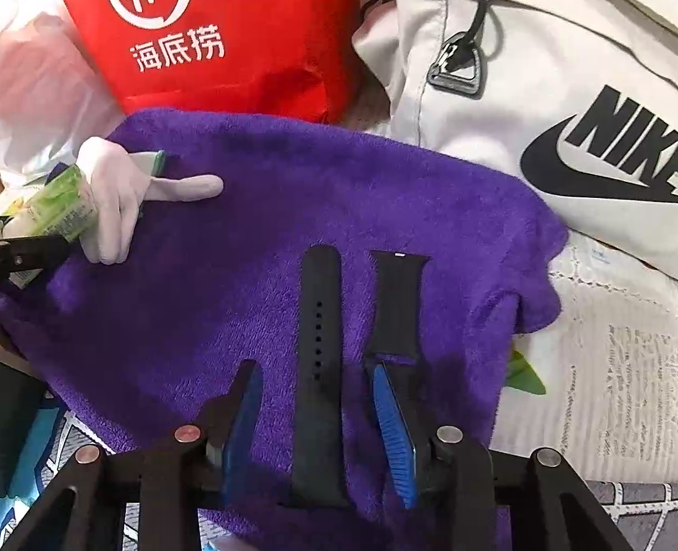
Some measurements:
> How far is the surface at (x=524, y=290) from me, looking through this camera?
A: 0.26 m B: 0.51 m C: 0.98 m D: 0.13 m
D: 0.13 m
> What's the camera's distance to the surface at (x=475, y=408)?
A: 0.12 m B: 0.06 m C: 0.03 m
A: 0.12 m
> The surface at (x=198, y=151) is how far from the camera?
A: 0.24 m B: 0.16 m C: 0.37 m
A: 0.24 m
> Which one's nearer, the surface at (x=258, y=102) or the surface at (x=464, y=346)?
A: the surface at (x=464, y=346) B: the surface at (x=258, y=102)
A: the surface at (x=464, y=346)
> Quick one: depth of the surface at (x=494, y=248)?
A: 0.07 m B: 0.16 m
B: 0.16 m
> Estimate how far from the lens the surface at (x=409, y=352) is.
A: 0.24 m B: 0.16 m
B: 0.16 m
